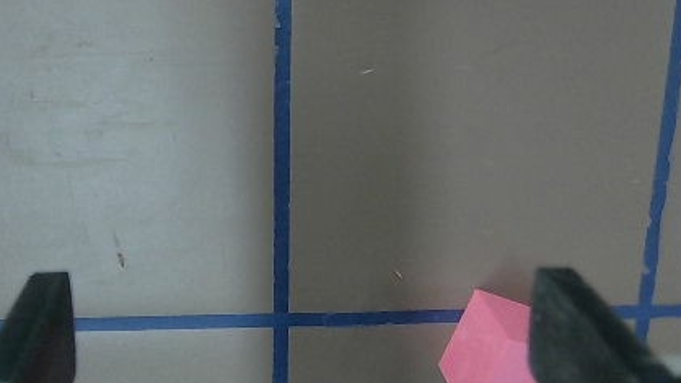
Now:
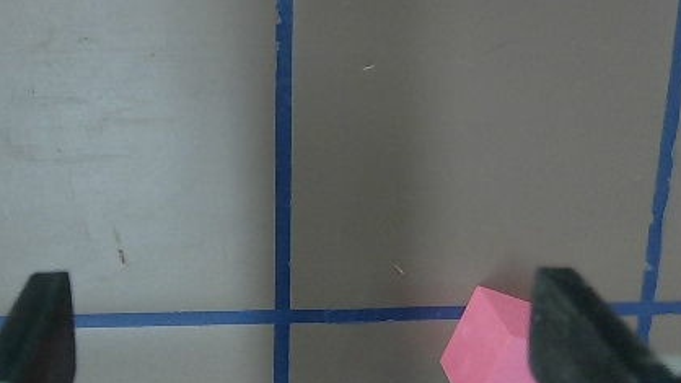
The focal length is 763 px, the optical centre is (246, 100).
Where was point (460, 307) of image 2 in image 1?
[458, 310]
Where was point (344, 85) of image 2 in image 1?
[343, 89]
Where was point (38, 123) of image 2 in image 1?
[37, 126]
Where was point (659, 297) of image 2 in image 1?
[656, 300]
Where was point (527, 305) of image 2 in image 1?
[525, 308]
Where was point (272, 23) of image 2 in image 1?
[271, 27]
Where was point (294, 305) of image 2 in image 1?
[292, 308]
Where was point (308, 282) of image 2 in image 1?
[307, 285]
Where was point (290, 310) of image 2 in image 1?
[289, 313]
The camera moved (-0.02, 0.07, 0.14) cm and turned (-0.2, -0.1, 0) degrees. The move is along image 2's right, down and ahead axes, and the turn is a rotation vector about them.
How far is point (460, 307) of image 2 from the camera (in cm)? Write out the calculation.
In image 1: (458, 310)
Lens distortion: small
With the camera's turn undone = (458, 310) rotated by (0.2, 0.1, 0) degrees = (459, 307)
Parallax in x = 459 - 460 = -1 px, too small to triangulate
Depth by eye: about 49.4 cm
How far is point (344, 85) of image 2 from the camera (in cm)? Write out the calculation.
In image 1: (343, 89)
Lens distortion: small
With the camera's turn undone = (343, 89) rotated by (0.2, 0.1, 0) degrees = (344, 86)
Parallax in y = 86 - 85 = 1 px, too small to triangulate
Depth by eye: about 45.8 cm
